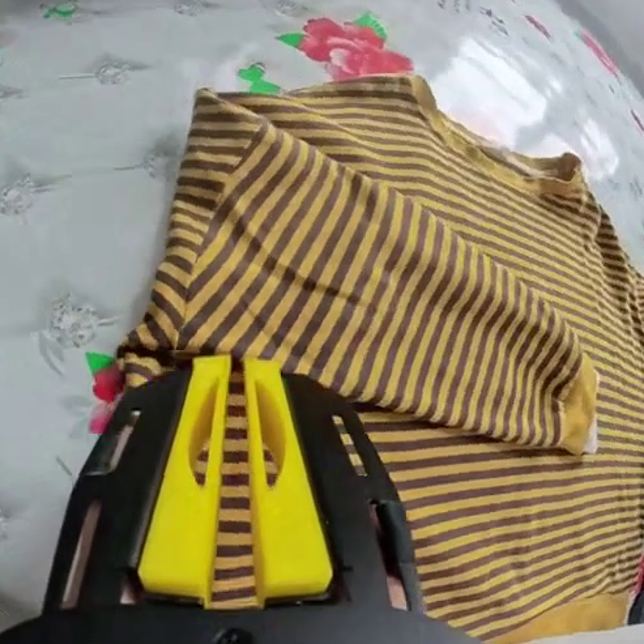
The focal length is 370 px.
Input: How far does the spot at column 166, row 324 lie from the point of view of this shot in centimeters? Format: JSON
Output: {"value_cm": 19.1}
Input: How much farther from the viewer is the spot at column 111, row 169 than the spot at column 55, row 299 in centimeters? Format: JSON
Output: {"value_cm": 3.3}
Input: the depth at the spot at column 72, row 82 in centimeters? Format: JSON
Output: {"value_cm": 23.1}
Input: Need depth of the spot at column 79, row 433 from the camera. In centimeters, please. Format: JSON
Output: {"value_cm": 18.0}
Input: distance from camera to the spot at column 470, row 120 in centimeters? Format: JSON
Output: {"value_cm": 37.9}
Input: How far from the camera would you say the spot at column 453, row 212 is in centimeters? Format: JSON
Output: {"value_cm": 31.6}
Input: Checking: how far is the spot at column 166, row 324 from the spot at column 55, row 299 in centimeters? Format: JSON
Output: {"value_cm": 8.6}
